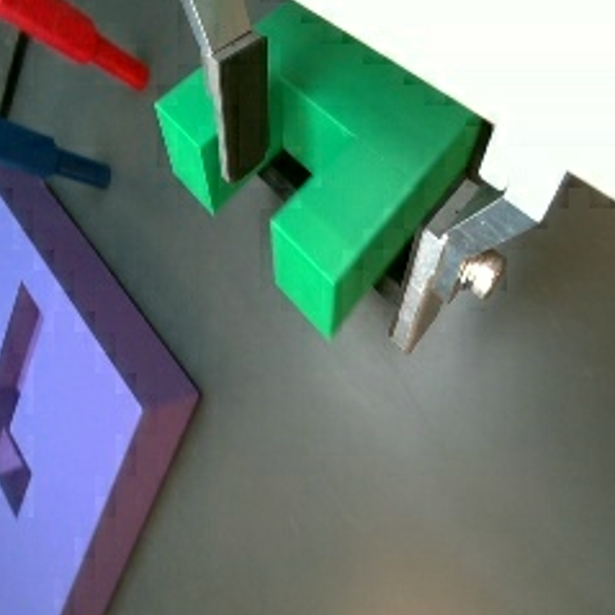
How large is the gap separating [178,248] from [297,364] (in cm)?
11.0

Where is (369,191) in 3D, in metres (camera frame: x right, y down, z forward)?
(0.023, -0.032, 0.151)

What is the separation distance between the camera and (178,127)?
0.163 m

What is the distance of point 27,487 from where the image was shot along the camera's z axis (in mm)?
297

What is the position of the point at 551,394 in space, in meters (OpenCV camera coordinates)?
(0.113, 0.030, 0.189)

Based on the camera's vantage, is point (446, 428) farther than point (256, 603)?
No

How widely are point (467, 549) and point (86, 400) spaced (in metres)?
0.228

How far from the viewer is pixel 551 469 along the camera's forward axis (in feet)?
0.618

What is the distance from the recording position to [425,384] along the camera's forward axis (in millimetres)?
213

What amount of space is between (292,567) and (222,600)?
0.195 ft

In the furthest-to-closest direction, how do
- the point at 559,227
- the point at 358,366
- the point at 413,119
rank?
the point at 358,366 → the point at 559,227 → the point at 413,119

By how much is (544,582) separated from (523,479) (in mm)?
36

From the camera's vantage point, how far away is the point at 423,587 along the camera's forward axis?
0.212 metres

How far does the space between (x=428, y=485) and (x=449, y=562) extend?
30mm

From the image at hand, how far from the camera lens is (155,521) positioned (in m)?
0.292

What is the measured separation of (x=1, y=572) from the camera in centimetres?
28.5

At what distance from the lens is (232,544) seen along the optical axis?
0.263 metres

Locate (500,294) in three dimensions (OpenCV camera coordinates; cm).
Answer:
(9.4, -0.5, 19.8)

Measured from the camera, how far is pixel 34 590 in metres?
0.268

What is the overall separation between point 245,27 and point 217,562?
24.2 centimetres

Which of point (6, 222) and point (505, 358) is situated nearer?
point (505, 358)

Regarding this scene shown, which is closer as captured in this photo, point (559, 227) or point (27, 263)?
point (559, 227)

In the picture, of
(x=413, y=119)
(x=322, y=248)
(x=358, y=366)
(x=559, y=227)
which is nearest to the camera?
(x=322, y=248)
